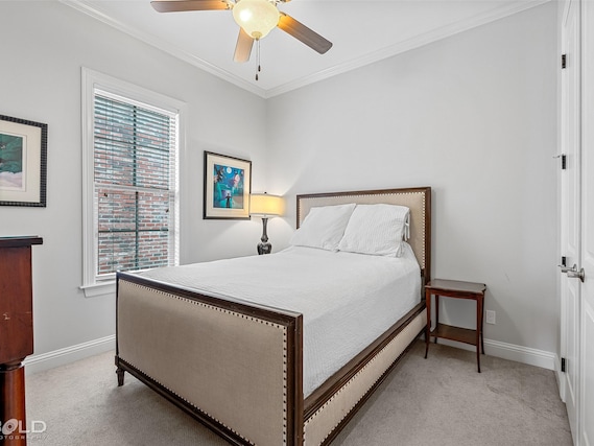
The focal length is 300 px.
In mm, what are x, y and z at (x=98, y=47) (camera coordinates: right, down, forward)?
(-1737, -1540, 2733)

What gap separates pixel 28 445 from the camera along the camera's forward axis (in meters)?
1.64

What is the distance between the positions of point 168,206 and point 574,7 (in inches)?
139

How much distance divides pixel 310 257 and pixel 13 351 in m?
2.30

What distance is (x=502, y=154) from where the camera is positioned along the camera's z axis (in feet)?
8.34

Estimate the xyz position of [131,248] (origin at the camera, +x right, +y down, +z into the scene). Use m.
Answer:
(-1.63, 0.25, 3.05)

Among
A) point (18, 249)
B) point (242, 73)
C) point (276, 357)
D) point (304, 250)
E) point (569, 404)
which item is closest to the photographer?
point (18, 249)

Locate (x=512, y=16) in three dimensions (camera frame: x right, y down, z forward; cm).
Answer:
(182, -175, 249)

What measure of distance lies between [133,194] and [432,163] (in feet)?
9.72

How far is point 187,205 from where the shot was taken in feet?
11.3

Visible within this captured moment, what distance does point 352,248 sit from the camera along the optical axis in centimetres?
290

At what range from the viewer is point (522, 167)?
8.02ft

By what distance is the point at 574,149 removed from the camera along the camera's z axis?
1.59 m

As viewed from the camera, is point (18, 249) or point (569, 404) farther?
point (569, 404)

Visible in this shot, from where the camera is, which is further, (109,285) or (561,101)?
(109,285)

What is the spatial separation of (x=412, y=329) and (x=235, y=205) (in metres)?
2.59

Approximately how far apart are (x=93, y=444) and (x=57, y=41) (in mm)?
2880

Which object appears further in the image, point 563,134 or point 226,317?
point 563,134

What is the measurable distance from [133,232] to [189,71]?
6.18ft

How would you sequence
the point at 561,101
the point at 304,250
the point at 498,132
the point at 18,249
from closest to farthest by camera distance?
1. the point at 18,249
2. the point at 561,101
3. the point at 498,132
4. the point at 304,250

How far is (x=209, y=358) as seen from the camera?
1.47 m

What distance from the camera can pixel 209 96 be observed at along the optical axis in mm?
3669

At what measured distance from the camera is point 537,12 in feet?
7.83
